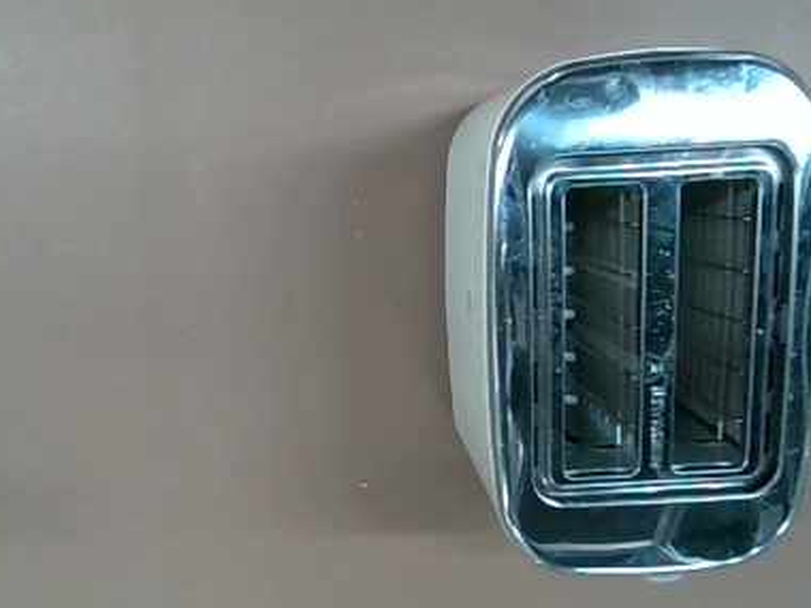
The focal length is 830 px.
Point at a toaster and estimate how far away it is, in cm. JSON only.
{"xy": [637, 203], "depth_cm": 37.4}
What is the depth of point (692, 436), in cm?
42.2
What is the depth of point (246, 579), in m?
0.597
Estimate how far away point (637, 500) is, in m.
0.396
